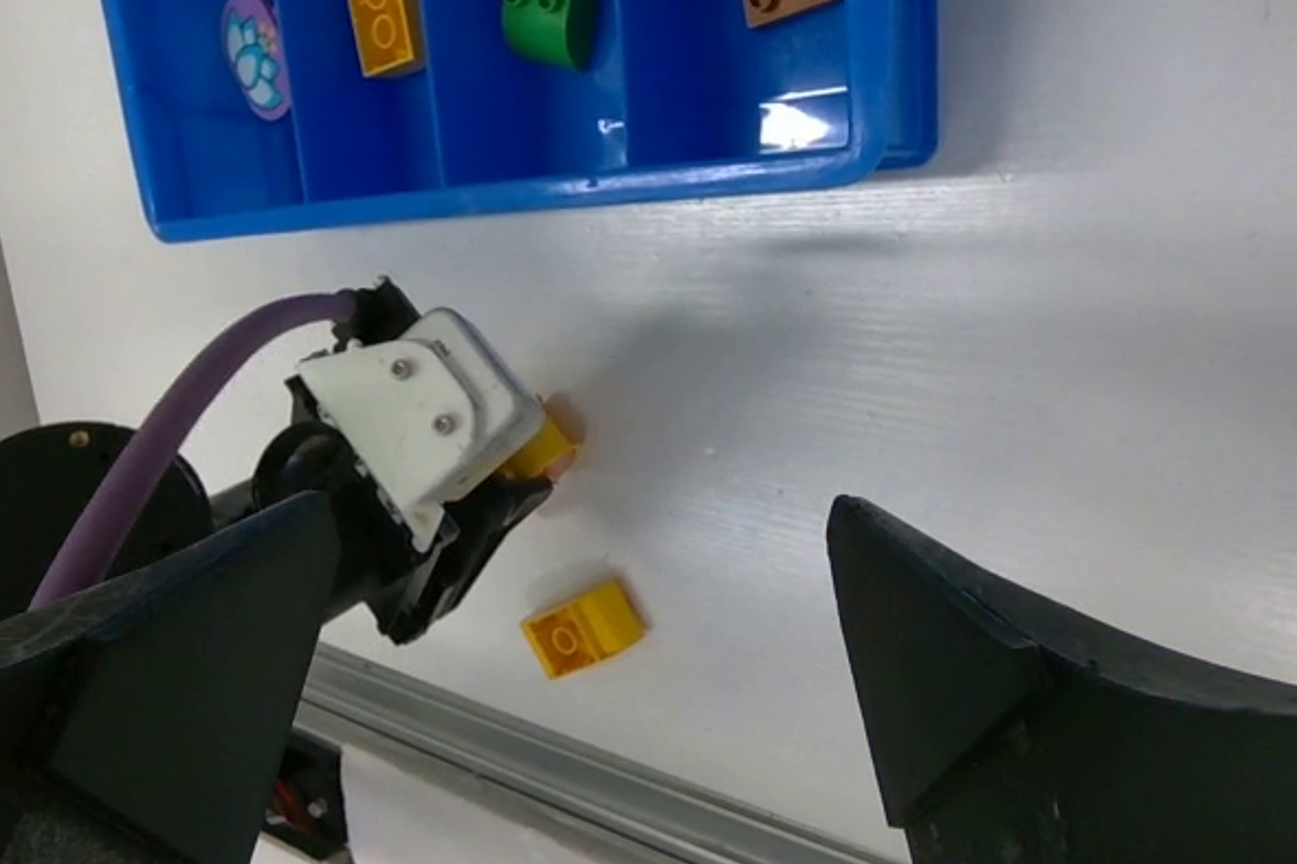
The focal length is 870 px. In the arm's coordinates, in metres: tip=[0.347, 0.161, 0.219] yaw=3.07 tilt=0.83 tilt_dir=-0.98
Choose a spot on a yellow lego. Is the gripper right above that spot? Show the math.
Yellow lego: at (590, 629)
Spot straight below the gripper: (907, 345)
Gap right in the picture: about -0.127 m
Gap up in the picture: about -0.144 m
Picture right, in the arm's axes = (cos(yaw), sin(yaw)) = (cos(3.07), sin(3.07)) = (-0.997, 0.072)
Picture up, in the arm's axes = (-sin(yaw), cos(yaw)) = (-0.072, -0.997)
Move = gap right * picture right + gap up * picture up = -0.127 * (-0.997, 0.072) + (-0.144) * (-0.072, -0.997) = (0.137, 0.134) m
New position = tip + move = (0.347, 0.161) + (0.137, 0.134) = (0.484, 0.295) m
Length of the move = sqrt(0.137^2 + 0.134^2) = 0.192 m
Lined up (within 0.02 m)? 0.192 >= 0.02, so no
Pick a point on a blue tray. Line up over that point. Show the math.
Blue tray: at (693, 104)
Spot straight below the gripper: (907, 345)
Gap right in the picture: about -0.076 m
Gap up in the picture: about 0.084 m
Picture right, in the arm's axes = (cos(yaw), sin(yaw)) = (cos(3.07), sin(3.07)) = (-0.997, 0.072)
Picture up, in the arm's axes = (-sin(yaw), cos(yaw)) = (-0.072, -0.997)
Move = gap right * picture right + gap up * picture up = -0.076 * (-0.997, 0.072) + 0.084 * (-0.072, -0.997) = (0.070, -0.089) m
New position = tip + move = (0.347, 0.161) + (0.070, -0.089) = (0.417, 0.072) m
Length of the move = sqrt(0.070^2 + (-0.089)^2) = 0.113 m
Lined up before moving (within 0.02 m)? 0.113 >= 0.02, so no
